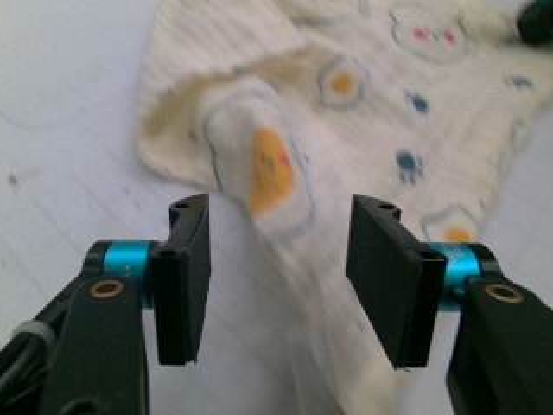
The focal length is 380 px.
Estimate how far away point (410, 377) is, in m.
0.118
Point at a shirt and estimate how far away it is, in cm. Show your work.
Pixel: (362, 111)
Endpoints: (143, 65), (477, 239)
Size in pixels = sqrt((477 - 143)^2 + (239 - 65)^2) = 377 px
Real size ≈ 19.3 cm
Depth = focal length * real size / size in pixels = 380 * 19.3 / 377 = 19.5 cm
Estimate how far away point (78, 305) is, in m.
0.063
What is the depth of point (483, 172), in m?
0.185
